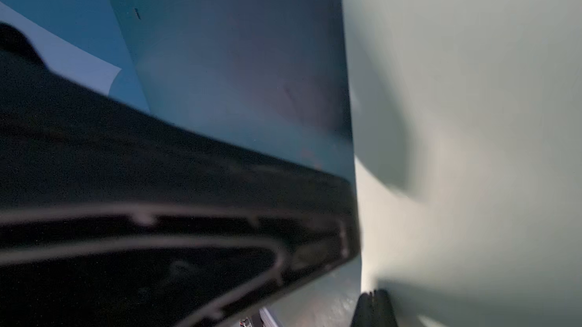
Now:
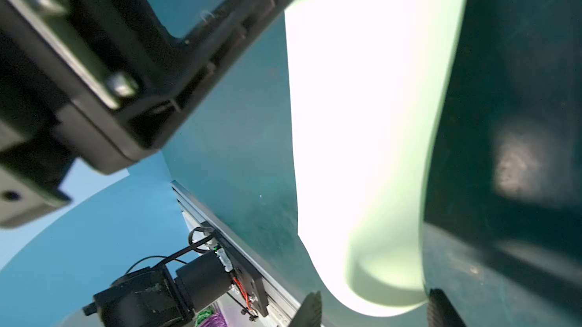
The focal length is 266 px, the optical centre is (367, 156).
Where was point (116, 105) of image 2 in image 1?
moved
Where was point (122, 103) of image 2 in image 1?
moved
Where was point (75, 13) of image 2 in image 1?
moved
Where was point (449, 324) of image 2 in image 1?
on the gripper
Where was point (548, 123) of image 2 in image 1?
out of view
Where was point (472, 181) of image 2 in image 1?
moved
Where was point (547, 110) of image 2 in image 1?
out of view
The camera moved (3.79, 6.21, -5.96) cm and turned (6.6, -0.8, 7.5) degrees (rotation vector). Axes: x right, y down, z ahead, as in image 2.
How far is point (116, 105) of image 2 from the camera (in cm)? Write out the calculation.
In image 1: it moved, so can't triangulate
Estimated depth ≈ 7.0 cm
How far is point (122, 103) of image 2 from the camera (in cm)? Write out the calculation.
In image 1: it moved, so can't triangulate
Estimated depth ≈ 7.1 cm
